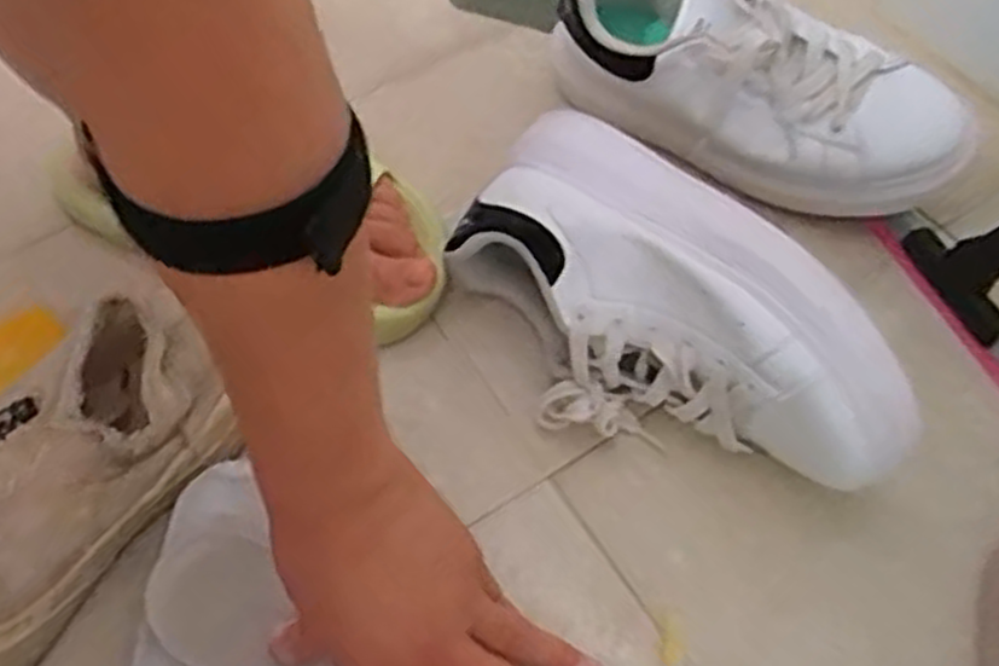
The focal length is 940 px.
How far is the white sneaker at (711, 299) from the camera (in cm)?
49.5
